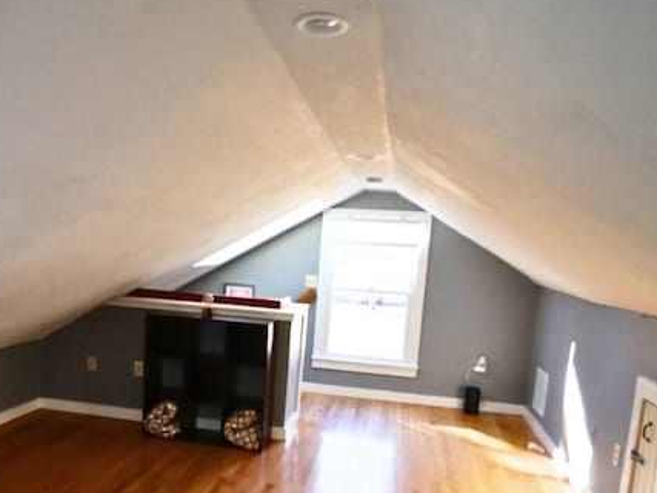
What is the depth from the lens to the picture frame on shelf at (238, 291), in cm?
602.0
